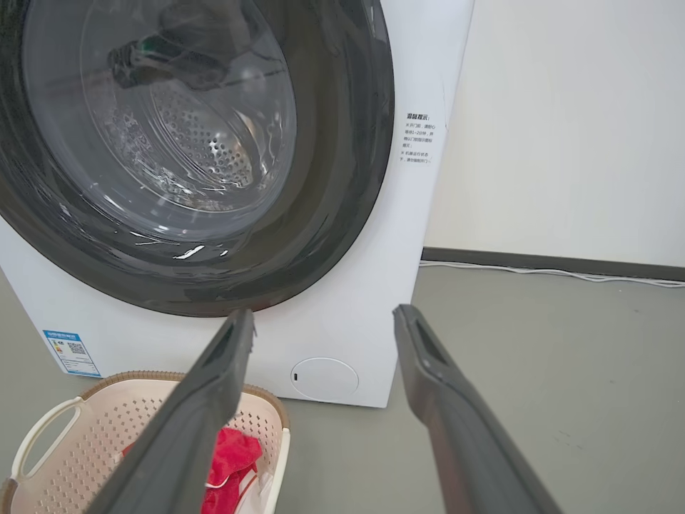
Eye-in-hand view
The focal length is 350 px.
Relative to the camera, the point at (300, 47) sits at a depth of 31.4 centimeters.
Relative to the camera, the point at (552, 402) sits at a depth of 64.4 centimeters.
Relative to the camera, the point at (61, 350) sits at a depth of 57.4 centimeters.
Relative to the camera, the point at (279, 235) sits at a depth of 41.1 centimeters.
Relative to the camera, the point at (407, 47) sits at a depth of 31.7 centimeters.
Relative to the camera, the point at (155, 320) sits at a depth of 51.6 centimeters.
